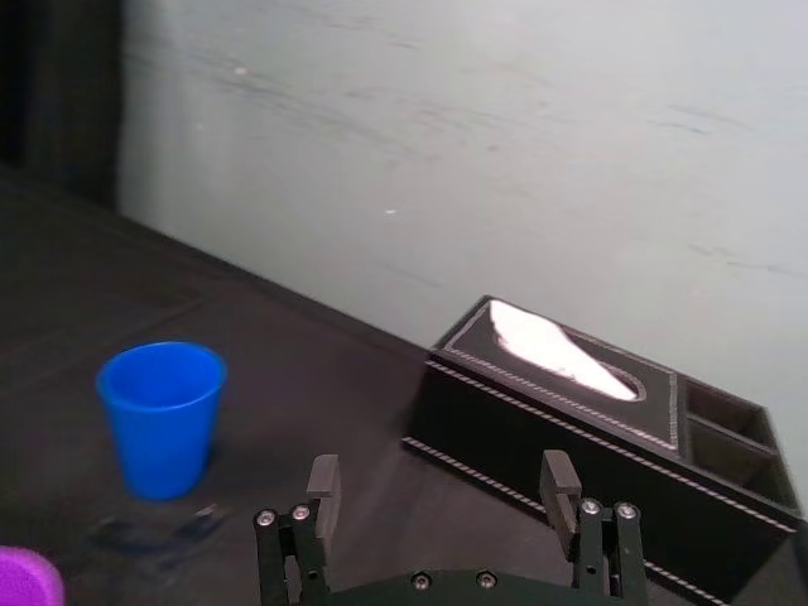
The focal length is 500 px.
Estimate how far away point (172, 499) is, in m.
0.307
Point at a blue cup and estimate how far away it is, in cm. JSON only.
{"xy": [162, 414], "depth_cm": 26.3}
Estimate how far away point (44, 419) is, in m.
0.339
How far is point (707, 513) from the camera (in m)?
0.298
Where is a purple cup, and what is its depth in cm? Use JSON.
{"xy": [25, 582], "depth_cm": 18.6}
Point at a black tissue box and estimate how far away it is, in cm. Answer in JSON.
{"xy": [594, 447], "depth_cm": 31.7}
